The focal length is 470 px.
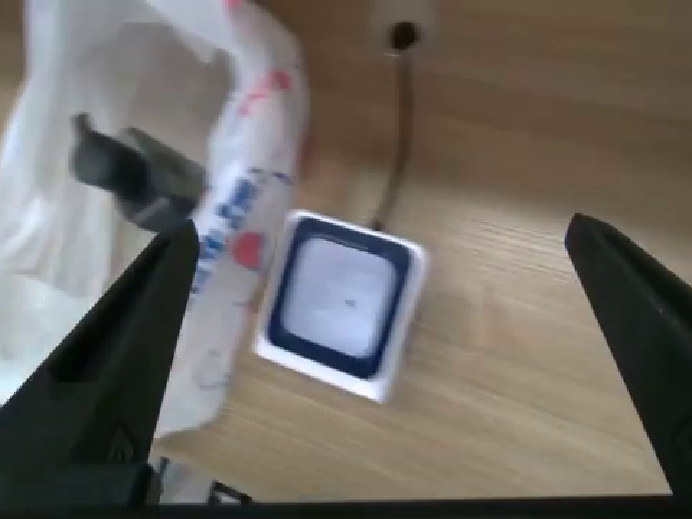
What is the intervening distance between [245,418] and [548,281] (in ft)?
0.825

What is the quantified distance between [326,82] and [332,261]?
17.7 cm

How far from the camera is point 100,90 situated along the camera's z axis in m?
0.367

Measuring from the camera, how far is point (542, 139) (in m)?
0.350

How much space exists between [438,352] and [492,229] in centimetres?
9.9

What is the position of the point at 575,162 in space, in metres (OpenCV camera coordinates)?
(0.168, -0.071, 0.342)

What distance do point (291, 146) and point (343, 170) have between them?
6.6cm

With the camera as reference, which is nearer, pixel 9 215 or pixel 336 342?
pixel 336 342

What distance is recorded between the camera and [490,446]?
328 mm

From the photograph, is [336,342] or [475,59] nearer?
[336,342]

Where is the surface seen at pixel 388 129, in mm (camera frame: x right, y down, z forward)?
(35, -105, 378)

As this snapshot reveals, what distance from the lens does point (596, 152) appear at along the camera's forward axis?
0.340 meters

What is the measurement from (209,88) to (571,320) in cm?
35.1

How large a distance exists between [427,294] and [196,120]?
0.830ft

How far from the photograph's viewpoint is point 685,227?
31.9 cm

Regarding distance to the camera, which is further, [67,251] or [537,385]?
[67,251]

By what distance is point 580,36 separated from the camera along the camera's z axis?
1.165 feet

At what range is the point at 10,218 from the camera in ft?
1.290

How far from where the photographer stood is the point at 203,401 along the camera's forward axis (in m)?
0.360

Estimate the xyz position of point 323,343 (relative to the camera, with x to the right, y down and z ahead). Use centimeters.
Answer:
(-1.4, 5.5, 30.5)

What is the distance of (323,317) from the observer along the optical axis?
30.6 centimetres
